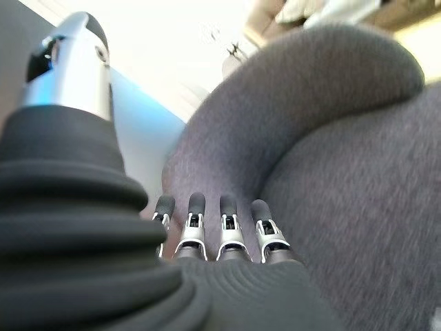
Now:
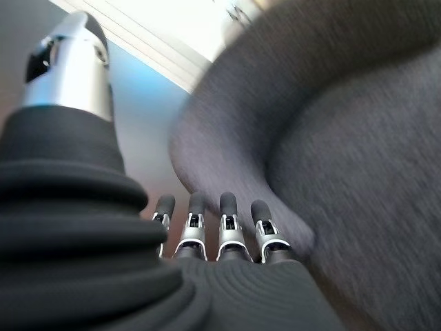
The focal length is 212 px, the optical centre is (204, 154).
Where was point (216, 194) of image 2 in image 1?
hidden
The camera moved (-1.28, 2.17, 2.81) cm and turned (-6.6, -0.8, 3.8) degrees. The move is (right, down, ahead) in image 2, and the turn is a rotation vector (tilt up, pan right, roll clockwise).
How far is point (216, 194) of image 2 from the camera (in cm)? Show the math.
Same point in image 1: hidden, so can't triangulate
Depth: about 49.9 cm
